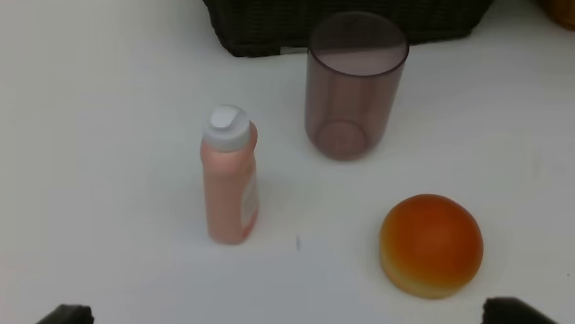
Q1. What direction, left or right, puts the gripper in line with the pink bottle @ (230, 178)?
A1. left

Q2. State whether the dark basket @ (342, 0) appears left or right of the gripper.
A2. right

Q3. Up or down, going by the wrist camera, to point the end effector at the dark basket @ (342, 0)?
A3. up

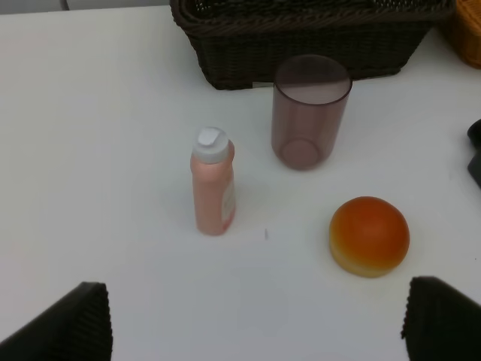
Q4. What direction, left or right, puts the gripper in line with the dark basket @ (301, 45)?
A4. right

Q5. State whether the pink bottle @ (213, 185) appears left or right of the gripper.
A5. left

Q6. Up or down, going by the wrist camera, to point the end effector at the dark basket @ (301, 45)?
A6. up

